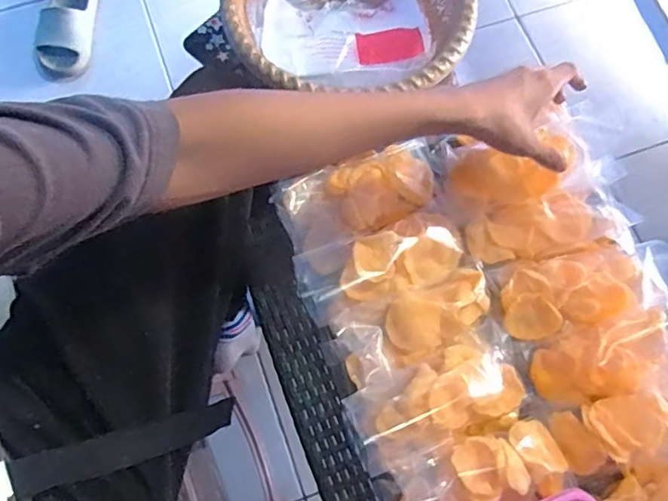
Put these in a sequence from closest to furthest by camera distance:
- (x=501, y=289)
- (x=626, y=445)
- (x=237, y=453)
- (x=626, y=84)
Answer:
(x=626, y=445) < (x=501, y=289) < (x=237, y=453) < (x=626, y=84)

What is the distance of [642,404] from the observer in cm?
55.5

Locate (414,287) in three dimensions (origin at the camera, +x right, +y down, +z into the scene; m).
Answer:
(0.087, 0.040, 0.608)

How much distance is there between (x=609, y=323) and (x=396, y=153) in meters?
0.299

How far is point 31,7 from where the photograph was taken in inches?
49.38

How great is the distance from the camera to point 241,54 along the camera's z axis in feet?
1.943

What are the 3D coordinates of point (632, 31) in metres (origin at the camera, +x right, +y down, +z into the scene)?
(0.728, -0.535, 1.374)

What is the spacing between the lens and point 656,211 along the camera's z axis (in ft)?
3.925

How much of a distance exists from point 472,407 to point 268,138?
0.352m

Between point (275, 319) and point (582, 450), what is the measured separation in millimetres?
348

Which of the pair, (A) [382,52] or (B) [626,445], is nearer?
(B) [626,445]

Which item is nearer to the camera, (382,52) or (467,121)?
(467,121)

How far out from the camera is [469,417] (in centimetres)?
57.8

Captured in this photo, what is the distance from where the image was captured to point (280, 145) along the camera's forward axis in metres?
0.407

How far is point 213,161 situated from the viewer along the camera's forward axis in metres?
0.387

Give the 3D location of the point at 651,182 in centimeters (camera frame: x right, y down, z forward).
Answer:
(69.1, -14.7, 122.4)

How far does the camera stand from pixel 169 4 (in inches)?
55.10

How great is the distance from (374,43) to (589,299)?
390 millimetres

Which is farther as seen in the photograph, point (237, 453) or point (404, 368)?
point (237, 453)

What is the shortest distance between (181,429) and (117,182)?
12.25 inches

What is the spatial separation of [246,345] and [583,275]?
549mm

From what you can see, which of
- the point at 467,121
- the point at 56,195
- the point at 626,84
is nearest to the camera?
the point at 56,195

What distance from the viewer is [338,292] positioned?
584 mm
